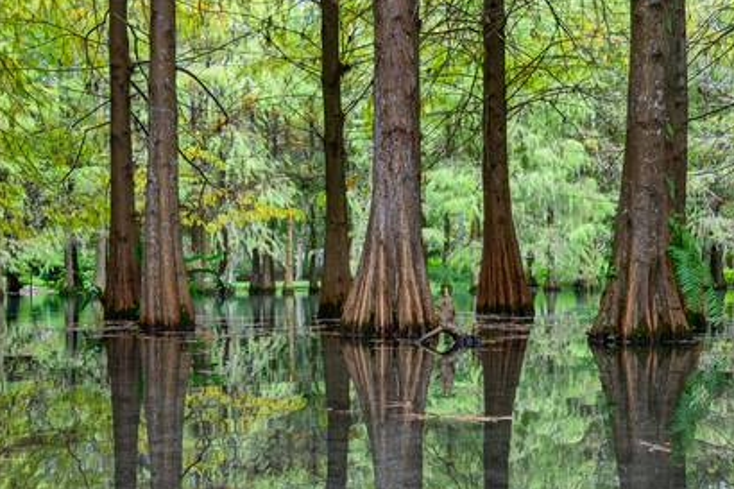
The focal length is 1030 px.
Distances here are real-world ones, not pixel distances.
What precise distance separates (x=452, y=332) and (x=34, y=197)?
71.3ft

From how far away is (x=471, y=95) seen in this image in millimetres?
17716

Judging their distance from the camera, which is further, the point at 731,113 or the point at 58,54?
the point at 731,113

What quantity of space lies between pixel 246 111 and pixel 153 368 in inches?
667

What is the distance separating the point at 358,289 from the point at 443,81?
670 cm

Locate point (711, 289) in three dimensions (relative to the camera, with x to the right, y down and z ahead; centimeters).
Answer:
(412, 54, 1212)

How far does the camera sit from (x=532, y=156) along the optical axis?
1109 inches

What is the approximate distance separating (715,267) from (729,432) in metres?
33.7

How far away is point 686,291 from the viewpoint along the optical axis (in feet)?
36.9

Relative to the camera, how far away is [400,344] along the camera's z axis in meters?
10.7

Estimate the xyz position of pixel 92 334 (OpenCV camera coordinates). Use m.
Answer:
(-3.75, 1.25, 14.24)

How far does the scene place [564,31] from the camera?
1553 cm

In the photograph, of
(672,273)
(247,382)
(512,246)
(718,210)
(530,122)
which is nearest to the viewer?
(247,382)

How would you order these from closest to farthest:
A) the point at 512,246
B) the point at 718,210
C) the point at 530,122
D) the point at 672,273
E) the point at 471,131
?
the point at 672,273 < the point at 512,246 < the point at 471,131 < the point at 530,122 < the point at 718,210

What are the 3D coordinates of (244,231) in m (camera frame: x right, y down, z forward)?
(-4.00, -0.37, 34.26)

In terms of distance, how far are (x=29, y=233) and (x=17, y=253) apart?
18.9 feet

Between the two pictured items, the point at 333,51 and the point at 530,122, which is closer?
the point at 333,51

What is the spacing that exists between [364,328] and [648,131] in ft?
11.9

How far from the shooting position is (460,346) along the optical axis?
10590 millimetres

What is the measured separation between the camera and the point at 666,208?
10.2 meters

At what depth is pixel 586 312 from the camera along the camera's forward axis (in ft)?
72.2

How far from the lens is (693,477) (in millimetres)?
4004

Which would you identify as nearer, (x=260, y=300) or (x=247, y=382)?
(x=247, y=382)
